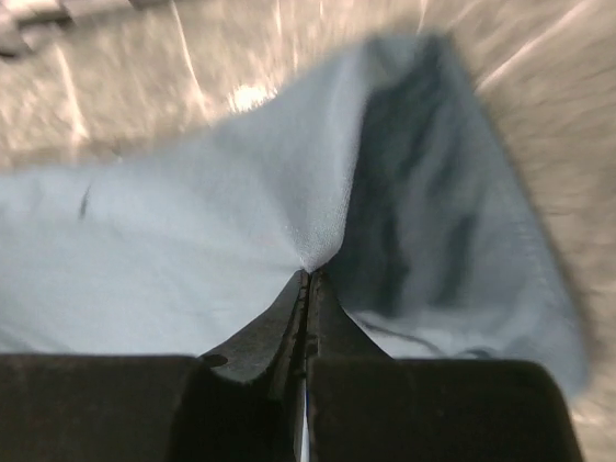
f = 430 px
Now find how far the blue t-shirt at column 241, row 220 is from pixel column 189, row 167. (in inches) Leave out the unit. -> 2.0
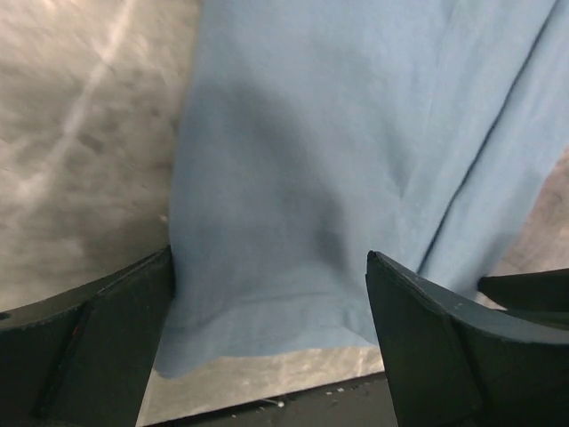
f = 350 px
Now find how far the blue cloth at column 338, row 160 is from pixel column 502, row 79. (in inches) Leave out the unit. -> 5.0
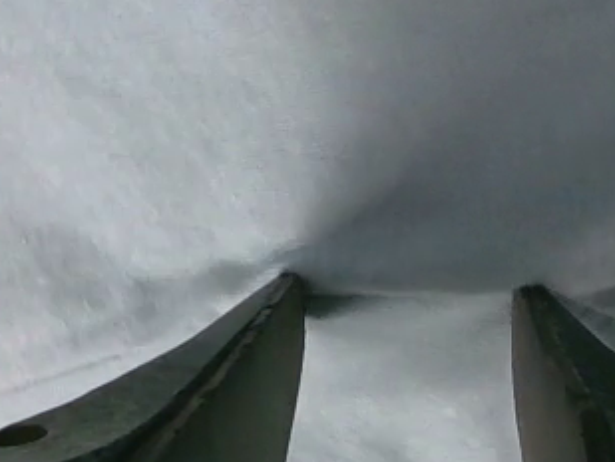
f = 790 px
Now find how far pixel column 148, row 94 is from the blue cloth at column 436, row 24. (in inches) Leave out the unit. -> 2.1
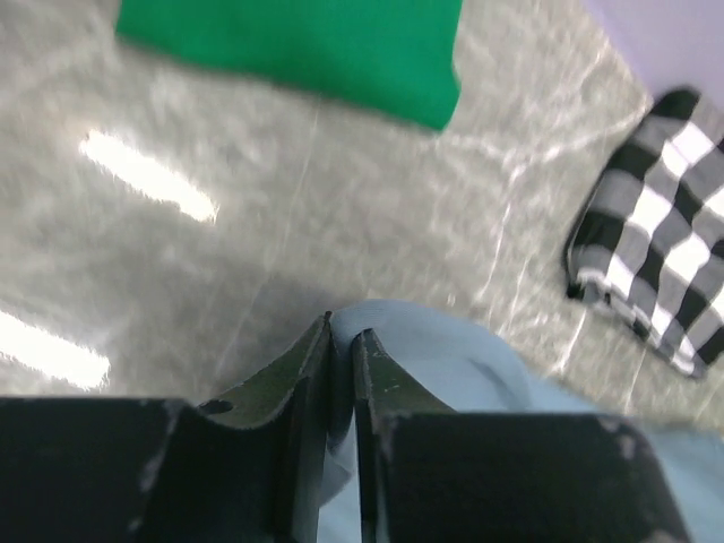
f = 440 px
Now find how far the blue cloth at column 454, row 363 is from pixel column 226, row 250. (in inches) Leave out the unit. -> 6.5
